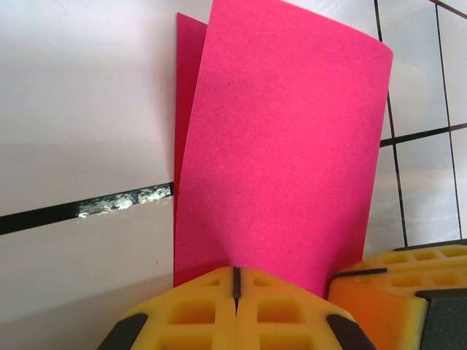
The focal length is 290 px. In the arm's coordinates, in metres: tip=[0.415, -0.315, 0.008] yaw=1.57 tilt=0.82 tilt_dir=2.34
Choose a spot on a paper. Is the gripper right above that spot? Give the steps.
Paper: pixel (282, 133)
Spot straight below the gripper: (228, 278)
Offset right in the image ≈ 0.023 m
Offset up in the image ≈ 0.052 m
Image right, in the arm's axes = (cos(yaw), sin(yaw)) = (cos(1.57), sin(1.57)) = (0.001, 1.000)
Image up, in the arm's axes = (-sin(yaw), cos(yaw)) = (-1.000, 0.001)
Move = offset right × image right + offset up × image up = 0.023 × (0.001, 1.000) + 0.052 × (-1.000, 0.001) = (-0.052, 0.023) m
Target = tip + move = (0.415, -0.315) + (-0.052, 0.023) = (0.363, -0.292) m
Distance to move = √((-0.052)² + 0.023²) = 0.057 m
Lined up (within 0.02 m)? 0.057 ≥ 0.02, so no
